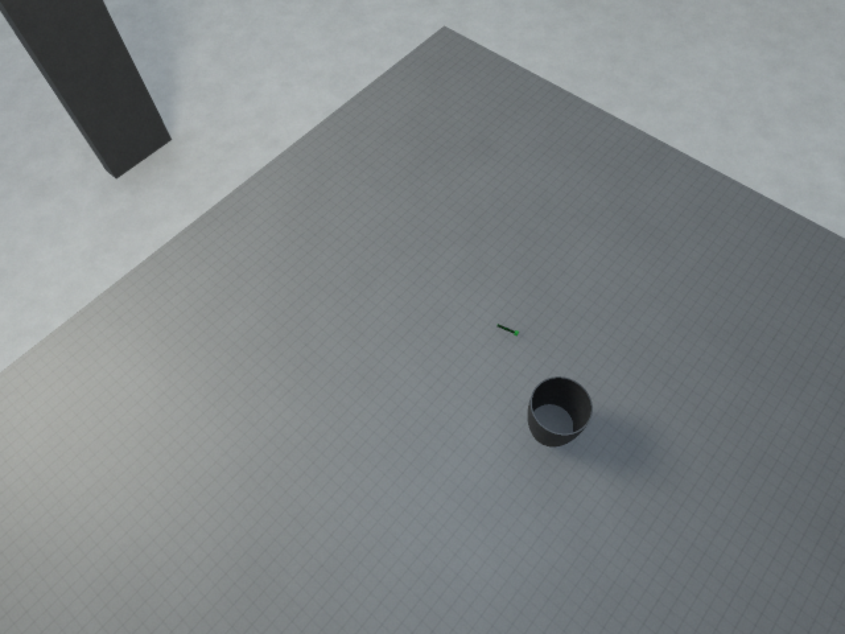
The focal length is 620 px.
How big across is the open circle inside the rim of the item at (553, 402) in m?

Approx. 0.043 m.

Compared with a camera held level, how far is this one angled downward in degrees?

Approx. 61 deg.

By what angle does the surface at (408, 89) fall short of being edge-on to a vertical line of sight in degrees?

Approx. 90 deg.

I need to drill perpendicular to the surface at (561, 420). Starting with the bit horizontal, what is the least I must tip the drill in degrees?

Approx. 89 deg.

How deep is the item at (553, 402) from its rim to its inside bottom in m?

Approx. 0.042 m.

